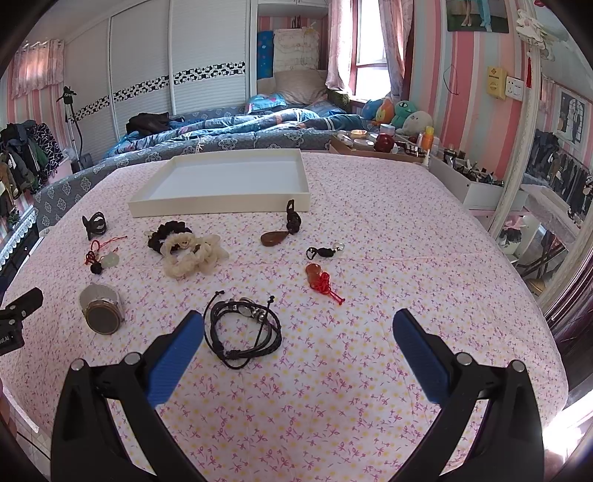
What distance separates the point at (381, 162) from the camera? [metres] 0.569 m
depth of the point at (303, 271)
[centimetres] 26.9 cm
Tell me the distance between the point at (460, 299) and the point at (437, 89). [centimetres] 118.0 cm
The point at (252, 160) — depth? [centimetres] 53.5 cm
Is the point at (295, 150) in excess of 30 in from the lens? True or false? False
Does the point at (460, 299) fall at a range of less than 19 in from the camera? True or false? True
